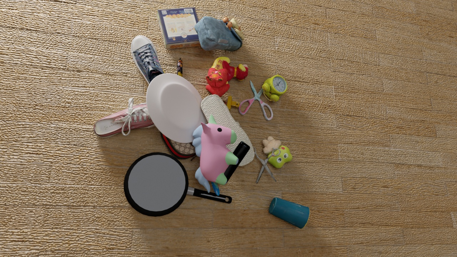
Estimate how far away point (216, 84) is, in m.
1.105
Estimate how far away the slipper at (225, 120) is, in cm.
114.1
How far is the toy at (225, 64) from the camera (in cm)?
120.4
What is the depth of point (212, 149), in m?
0.991
